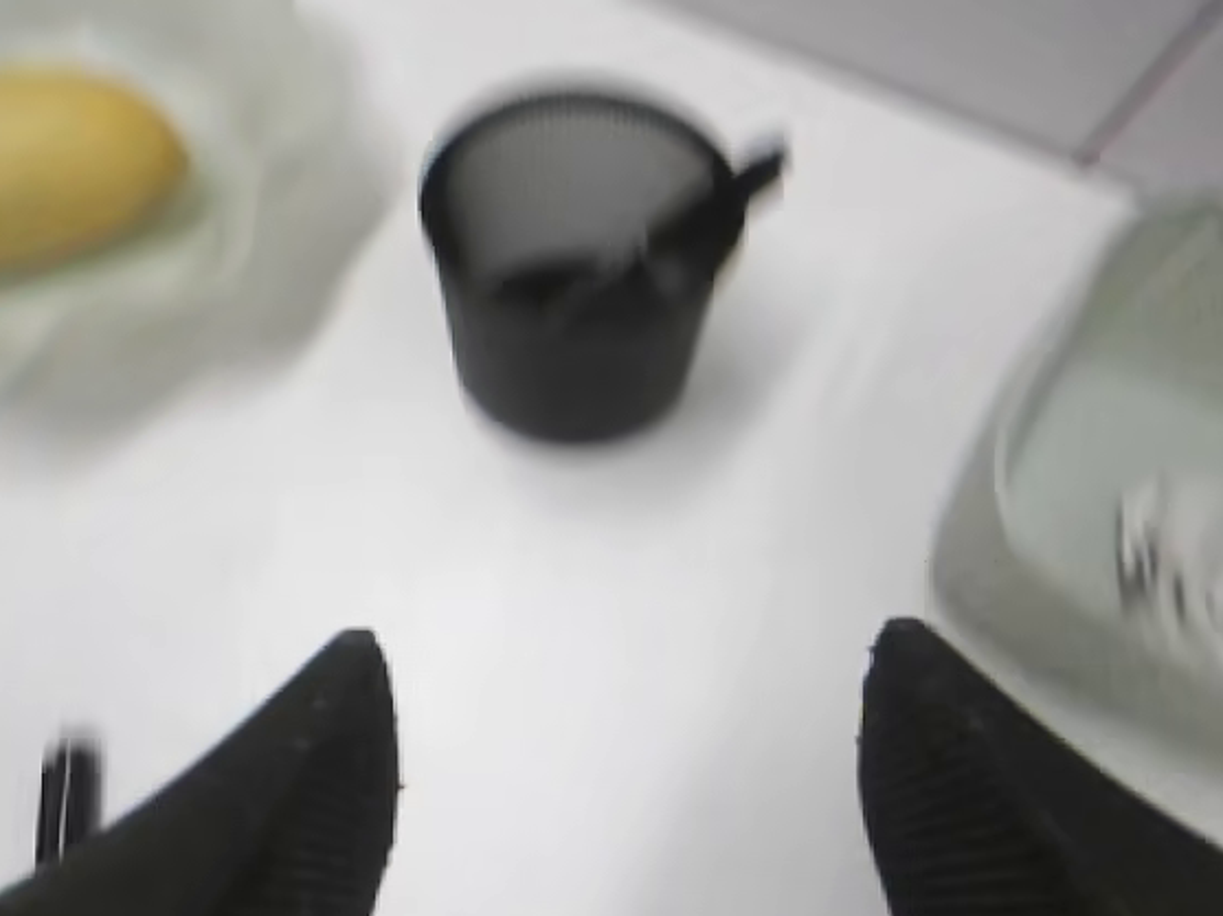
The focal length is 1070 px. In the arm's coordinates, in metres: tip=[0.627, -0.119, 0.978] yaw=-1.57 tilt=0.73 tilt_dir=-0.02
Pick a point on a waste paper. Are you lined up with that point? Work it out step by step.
Waste paper: pixel (1184, 583)
Going straight down, the gripper lands at: (611, 777)
Gap right in the picture ≈ 0.175 m
Gap up in the picture ≈ 0.056 m
Picture right, in the arm's axes = (cos(yaw), sin(yaw)) = (cos(-1.57), sin(-1.57)) = (0.001, -1.000)
Picture up, in the arm's axes = (-sin(yaw), cos(yaw)) = (1.000, 0.001)
Move = gap right * picture right + gap up * picture up = 0.175 * (0.001, -1.000) + 0.056 * (1.000, 0.001) = (0.056, -0.175) m
Goal = tip + move = (0.627, -0.119) + (0.056, -0.175) = (0.683, -0.294) m
Distance to move = sqrt(0.056^2 + (-0.175)^2) = 0.184 m
Lined up (within 0.02 m)? 0.184 >= 0.02, so no
